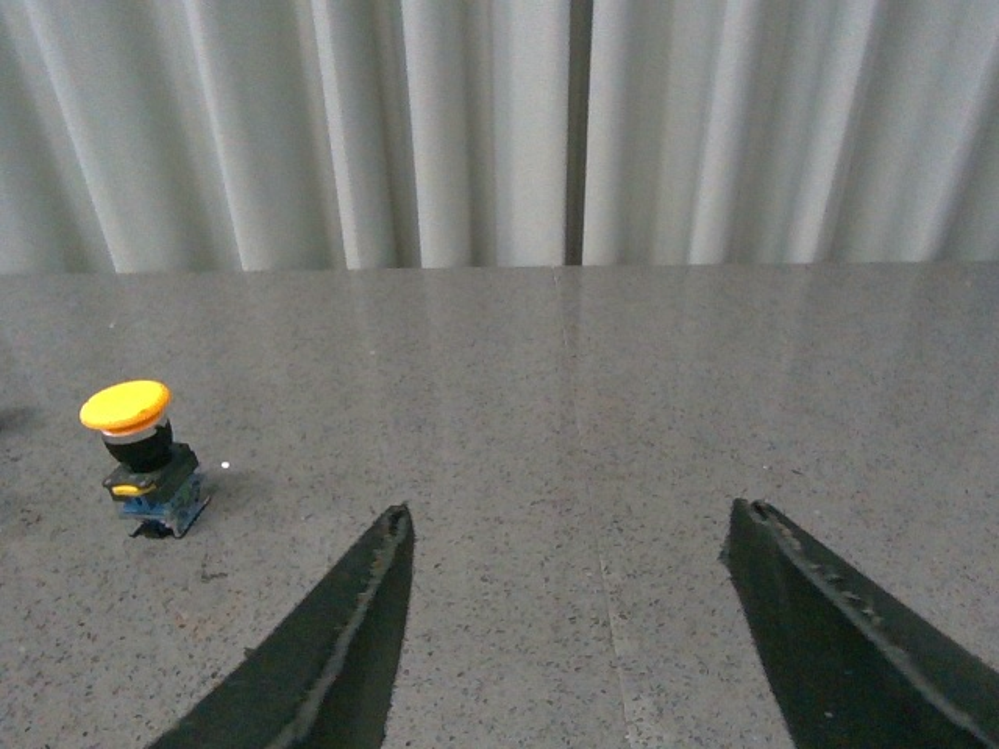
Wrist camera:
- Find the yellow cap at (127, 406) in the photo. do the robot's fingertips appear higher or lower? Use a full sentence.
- The robot's fingertips are lower in the photo.
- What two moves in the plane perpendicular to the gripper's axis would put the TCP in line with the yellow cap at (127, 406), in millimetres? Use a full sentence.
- The alignment correction needed for the yellow cap at (127, 406) in the tool frame is 184 millimetres left and 86 millimetres down.
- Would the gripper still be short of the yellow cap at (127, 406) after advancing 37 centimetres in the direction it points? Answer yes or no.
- no
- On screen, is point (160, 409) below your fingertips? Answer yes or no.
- No.
